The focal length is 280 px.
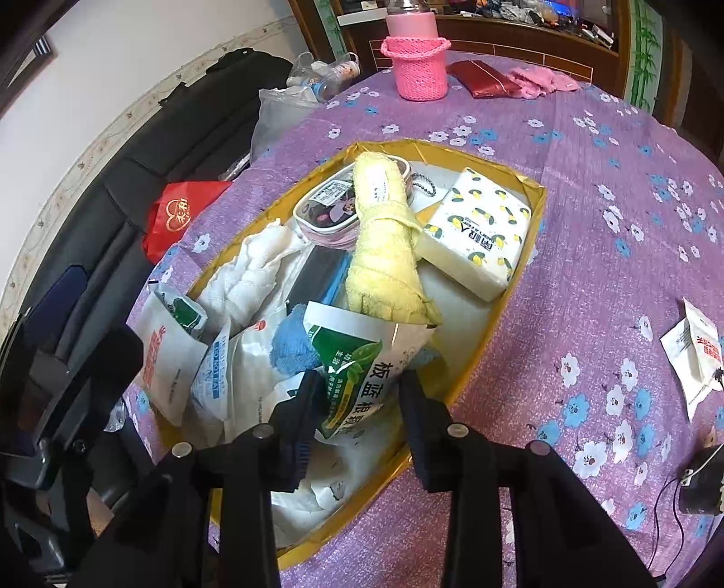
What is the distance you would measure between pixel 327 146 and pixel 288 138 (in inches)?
2.85

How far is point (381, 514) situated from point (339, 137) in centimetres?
37.6

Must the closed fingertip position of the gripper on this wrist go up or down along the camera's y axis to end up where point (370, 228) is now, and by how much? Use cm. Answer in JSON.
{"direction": "up", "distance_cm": 8.0}

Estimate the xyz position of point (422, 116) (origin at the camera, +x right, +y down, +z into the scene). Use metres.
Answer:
(0.080, -0.245, 0.295)

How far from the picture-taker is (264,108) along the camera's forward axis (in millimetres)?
683

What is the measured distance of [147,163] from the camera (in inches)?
27.43

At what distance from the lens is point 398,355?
11.0cm

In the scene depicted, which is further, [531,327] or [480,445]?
[531,327]

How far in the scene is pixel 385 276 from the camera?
143 millimetres

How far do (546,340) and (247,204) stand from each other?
1.006 ft

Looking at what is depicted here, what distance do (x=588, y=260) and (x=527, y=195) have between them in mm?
72

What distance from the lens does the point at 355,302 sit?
0.152m

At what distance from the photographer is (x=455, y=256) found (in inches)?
5.21

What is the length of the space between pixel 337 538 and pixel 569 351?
0.587 ft

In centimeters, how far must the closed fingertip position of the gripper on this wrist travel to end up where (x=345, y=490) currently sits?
7.0

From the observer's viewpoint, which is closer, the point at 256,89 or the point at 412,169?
the point at 412,169

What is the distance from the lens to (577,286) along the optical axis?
154 millimetres

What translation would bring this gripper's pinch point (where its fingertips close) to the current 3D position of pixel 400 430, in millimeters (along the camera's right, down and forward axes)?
(20, 31, 9)

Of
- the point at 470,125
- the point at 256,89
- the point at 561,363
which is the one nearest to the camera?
the point at 561,363

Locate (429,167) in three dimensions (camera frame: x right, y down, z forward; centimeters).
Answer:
(5.7, -11.4, 20.7)

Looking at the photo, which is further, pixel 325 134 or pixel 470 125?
pixel 325 134

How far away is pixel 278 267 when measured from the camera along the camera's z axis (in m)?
0.194

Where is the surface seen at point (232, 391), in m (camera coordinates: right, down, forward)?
(-0.069, 0.046, 0.132)

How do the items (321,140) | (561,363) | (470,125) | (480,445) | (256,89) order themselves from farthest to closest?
(256,89) > (321,140) > (470,125) > (561,363) > (480,445)

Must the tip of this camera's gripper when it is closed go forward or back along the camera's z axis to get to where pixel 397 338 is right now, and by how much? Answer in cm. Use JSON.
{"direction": "back", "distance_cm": 2.2}

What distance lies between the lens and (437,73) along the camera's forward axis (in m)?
0.273

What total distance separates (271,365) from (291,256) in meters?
0.091
